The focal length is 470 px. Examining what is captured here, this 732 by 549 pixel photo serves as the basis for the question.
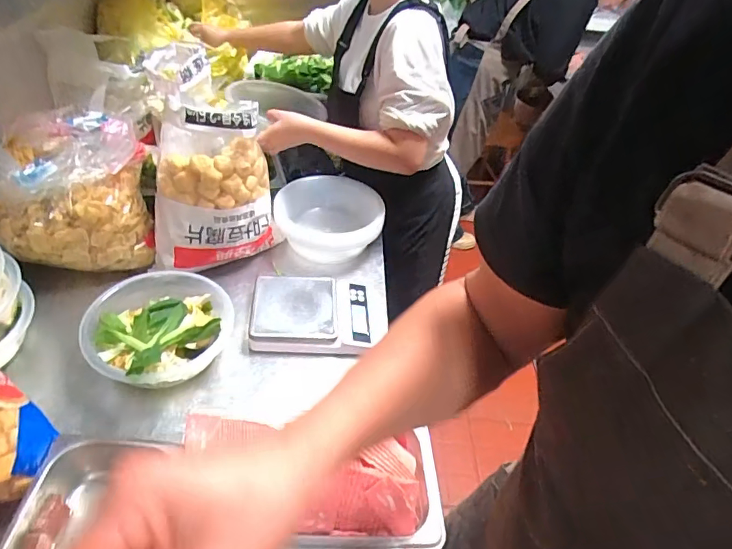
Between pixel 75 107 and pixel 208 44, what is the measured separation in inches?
16.18

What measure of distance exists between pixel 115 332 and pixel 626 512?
0.688 m

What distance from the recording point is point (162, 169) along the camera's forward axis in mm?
822

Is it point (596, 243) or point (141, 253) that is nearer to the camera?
point (596, 243)

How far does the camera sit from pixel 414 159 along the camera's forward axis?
0.964 metres

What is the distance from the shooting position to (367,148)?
3.018 ft

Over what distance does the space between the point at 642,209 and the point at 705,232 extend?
5.1 cm

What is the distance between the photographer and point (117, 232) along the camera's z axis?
2.641ft

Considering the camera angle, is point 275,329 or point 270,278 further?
point 270,278

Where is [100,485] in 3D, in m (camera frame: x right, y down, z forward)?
(-0.343, 0.271, 0.596)

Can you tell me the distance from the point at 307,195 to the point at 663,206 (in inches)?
35.62

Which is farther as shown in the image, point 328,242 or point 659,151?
point 328,242

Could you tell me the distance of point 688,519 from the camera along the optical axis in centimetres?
19.5

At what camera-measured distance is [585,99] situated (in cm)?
24.7

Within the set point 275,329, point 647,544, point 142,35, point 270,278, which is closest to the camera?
point 647,544

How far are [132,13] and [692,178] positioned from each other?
4.463 feet

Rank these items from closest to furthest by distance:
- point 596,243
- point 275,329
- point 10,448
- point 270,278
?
point 596,243, point 10,448, point 275,329, point 270,278

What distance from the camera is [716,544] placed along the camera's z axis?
0.616ft

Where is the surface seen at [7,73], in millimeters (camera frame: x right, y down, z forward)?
(-692, -387, 872)

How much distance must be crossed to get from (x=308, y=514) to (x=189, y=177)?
2.257ft

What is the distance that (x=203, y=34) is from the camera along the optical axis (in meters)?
1.227

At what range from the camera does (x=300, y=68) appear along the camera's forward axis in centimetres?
152.2

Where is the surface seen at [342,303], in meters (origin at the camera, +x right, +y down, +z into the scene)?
(-0.045, 0.053, 0.858)
